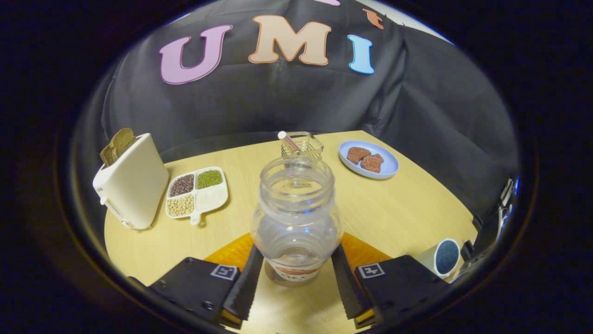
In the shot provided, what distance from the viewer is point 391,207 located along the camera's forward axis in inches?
11.24

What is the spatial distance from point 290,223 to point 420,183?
0.506m

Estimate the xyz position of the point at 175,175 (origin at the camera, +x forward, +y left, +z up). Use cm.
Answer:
(29.2, 32.0, -0.8)

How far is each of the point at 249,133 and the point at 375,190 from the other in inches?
18.67

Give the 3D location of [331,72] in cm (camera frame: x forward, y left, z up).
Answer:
(48.2, -12.7, 47.0)

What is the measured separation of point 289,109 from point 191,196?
476mm

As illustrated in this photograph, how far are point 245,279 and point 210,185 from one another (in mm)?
260

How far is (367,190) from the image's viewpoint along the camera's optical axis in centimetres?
32.2

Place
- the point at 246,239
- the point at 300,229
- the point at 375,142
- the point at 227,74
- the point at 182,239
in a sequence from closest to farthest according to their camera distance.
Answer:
the point at 300,229, the point at 246,239, the point at 182,239, the point at 227,74, the point at 375,142

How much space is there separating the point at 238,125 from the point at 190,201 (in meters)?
0.371

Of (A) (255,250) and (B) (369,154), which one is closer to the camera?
(A) (255,250)

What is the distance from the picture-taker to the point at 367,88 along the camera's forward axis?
592 millimetres

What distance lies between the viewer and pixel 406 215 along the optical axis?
0.884 ft

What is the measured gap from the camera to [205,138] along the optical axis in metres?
0.466

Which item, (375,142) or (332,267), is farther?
(375,142)

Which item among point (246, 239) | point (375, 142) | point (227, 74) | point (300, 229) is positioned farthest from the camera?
point (375, 142)

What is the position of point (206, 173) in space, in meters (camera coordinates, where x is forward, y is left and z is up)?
(0.294, 0.210, -0.002)

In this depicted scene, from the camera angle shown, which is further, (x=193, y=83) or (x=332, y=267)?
(x=193, y=83)

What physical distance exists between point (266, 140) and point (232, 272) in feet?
1.866

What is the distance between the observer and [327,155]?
1.388 ft

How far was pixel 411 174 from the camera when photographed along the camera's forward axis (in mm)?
421

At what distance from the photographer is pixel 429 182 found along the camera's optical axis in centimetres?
40.1

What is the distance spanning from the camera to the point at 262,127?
21.29 inches
